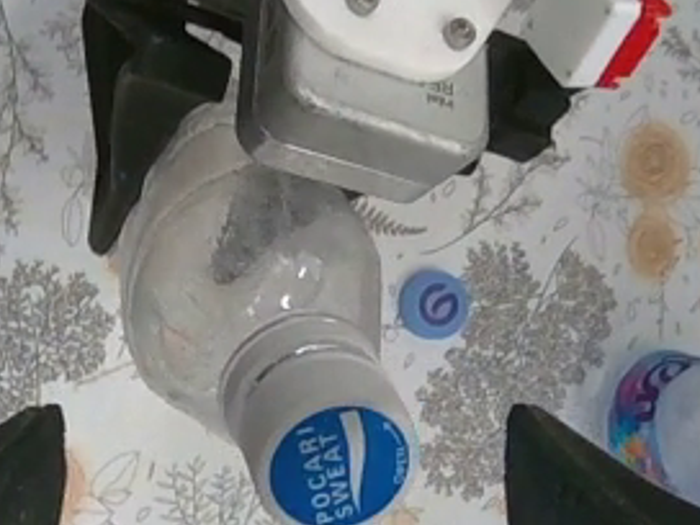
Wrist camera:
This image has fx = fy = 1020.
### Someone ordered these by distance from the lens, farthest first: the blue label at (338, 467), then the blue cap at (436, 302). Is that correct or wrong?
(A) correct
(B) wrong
B

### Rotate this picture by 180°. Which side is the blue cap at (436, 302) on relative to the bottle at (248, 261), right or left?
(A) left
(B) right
A

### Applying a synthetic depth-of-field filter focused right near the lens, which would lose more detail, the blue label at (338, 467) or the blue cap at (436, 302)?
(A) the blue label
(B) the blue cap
B

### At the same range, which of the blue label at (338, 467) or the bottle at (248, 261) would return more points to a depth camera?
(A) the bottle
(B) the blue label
A

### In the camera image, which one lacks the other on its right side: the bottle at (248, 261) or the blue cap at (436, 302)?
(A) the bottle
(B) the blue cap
B

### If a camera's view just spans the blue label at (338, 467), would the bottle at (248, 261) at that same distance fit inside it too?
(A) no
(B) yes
A

